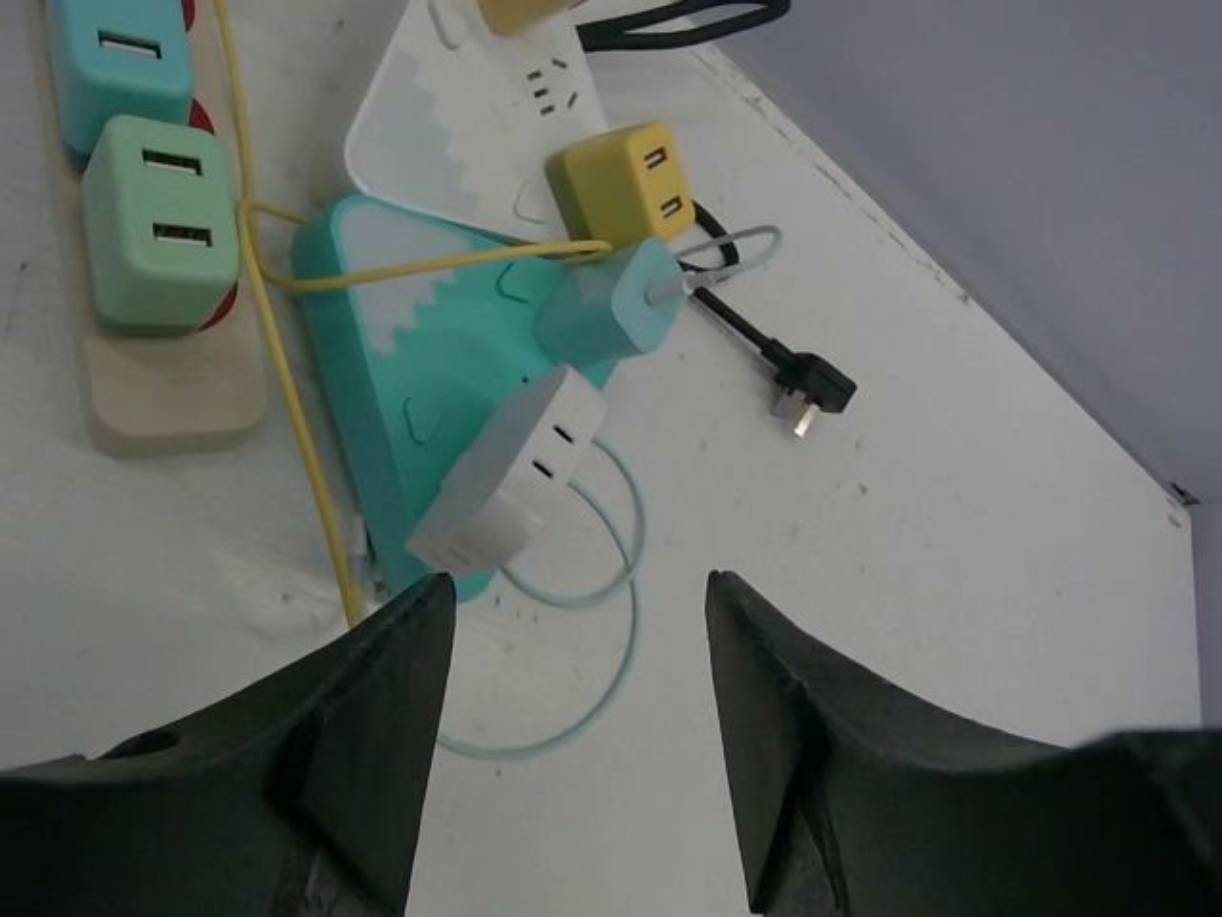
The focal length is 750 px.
Input: longest dimension the teal plastic socket block at (159, 218)
Round it.
Output: 0.05 m
Input: Do you know how wide the teal plastic socket block at (159, 218) is? Round it.
Output: 0.04 m
